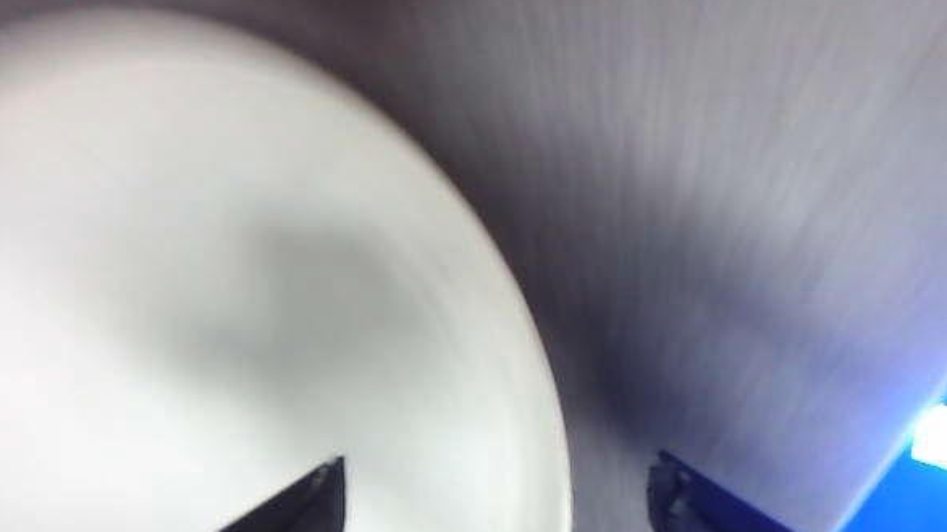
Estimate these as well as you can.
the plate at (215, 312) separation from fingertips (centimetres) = 8.1
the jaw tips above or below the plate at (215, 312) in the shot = below
